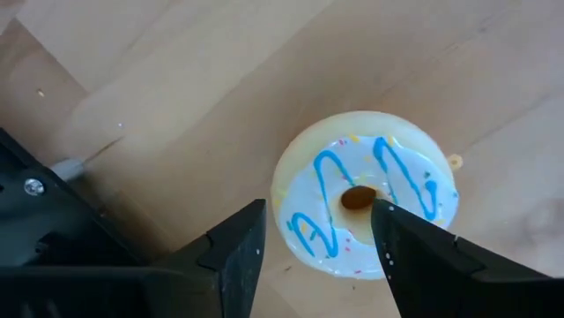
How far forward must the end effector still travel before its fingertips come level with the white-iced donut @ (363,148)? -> Roughly 0.007 meters.
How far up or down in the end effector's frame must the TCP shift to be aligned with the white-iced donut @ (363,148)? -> 0.023 meters up.
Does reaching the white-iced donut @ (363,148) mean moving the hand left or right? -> Right.
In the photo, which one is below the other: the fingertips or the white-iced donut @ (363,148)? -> The fingertips.
